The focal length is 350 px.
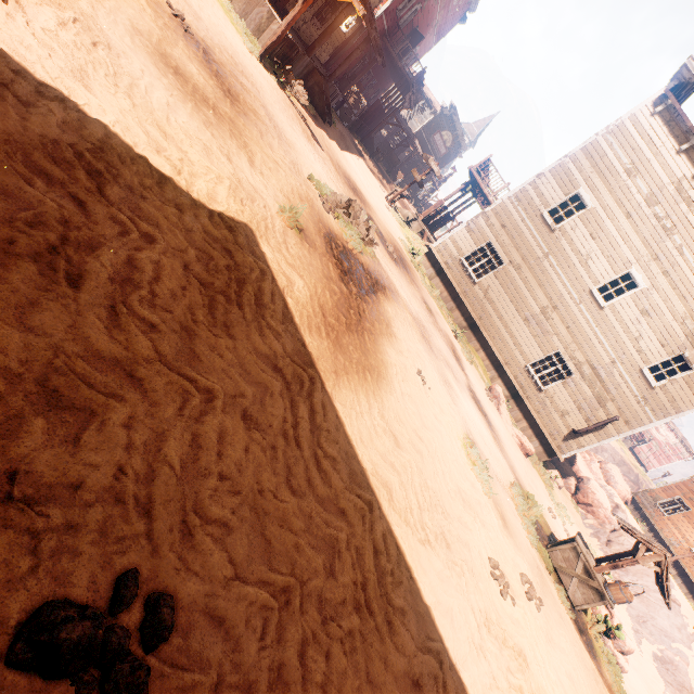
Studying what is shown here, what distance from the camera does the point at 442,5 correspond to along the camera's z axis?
24547 millimetres

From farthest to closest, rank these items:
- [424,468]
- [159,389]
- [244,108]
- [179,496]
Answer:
1. [244,108]
2. [424,468]
3. [159,389]
4. [179,496]

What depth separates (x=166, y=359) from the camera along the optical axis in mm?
2369

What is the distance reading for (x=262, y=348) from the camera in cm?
329

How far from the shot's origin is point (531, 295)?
52.7ft

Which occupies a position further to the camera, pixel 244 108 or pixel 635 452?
pixel 635 452

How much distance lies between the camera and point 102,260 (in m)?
2.30

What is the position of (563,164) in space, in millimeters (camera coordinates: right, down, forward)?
(9308, -7861, 14930)

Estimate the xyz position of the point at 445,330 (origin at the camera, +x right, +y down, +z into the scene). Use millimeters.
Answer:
(3856, -660, 13633)

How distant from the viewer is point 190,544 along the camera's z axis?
1890mm

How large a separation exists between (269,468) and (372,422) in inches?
80.0

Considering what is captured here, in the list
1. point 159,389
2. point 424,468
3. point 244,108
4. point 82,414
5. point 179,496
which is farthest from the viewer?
point 244,108

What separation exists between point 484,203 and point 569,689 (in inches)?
904

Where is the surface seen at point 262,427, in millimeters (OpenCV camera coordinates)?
(-674, 648, 2783)

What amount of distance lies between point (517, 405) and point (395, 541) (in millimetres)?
15815

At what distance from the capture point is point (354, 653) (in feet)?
7.89

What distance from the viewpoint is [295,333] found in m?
3.95

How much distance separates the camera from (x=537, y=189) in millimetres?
15406

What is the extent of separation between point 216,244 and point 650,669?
1835 cm

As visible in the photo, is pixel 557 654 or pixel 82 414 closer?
pixel 82 414

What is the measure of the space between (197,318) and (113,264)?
67 cm

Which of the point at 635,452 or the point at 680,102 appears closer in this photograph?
the point at 680,102

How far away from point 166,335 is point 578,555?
1046cm
